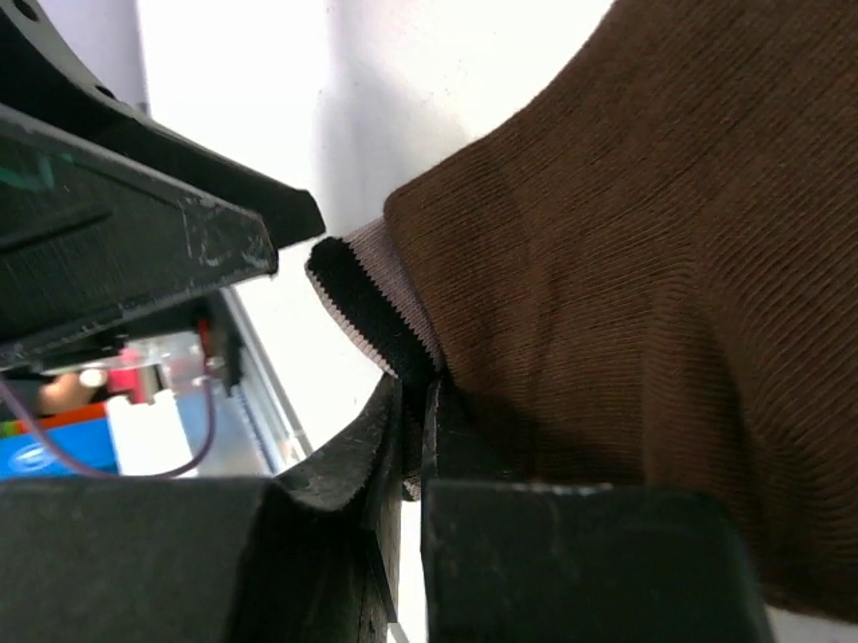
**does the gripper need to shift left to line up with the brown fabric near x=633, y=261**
nope

